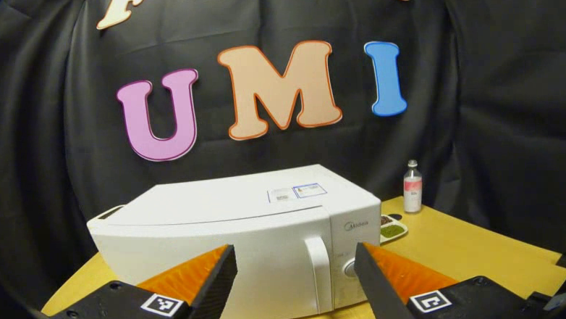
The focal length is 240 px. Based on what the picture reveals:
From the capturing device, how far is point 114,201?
64.3cm

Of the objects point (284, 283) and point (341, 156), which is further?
point (341, 156)

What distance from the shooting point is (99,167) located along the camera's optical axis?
2.024 ft

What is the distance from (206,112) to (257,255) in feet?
1.67

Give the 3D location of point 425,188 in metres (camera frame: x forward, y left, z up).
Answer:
(0.759, -0.544, -0.132)

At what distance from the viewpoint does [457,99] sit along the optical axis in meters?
0.69

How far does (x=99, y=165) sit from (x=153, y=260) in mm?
620

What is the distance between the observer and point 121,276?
0.757 feet

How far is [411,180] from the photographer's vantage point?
0.58 m

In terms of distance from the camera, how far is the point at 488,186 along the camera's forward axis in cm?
60.7

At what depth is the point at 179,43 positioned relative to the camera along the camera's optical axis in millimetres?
584

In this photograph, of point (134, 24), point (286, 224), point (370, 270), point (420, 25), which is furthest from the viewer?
point (420, 25)

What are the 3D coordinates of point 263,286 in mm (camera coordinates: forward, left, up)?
(258, 27, -187)

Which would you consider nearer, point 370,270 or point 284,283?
point 370,270

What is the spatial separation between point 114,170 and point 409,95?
104.6 cm

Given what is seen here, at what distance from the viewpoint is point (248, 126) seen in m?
0.65

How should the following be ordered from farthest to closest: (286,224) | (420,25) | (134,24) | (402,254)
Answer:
(420,25)
(134,24)
(402,254)
(286,224)

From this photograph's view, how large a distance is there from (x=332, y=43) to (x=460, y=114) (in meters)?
0.59

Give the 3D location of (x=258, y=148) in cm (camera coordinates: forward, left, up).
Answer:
(66.0, 7.2, 3.6)

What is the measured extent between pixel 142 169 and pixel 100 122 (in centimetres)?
25.1

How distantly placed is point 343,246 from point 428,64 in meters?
0.79

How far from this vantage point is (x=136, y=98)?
0.60 meters

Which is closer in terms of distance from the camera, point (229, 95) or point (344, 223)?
point (344, 223)
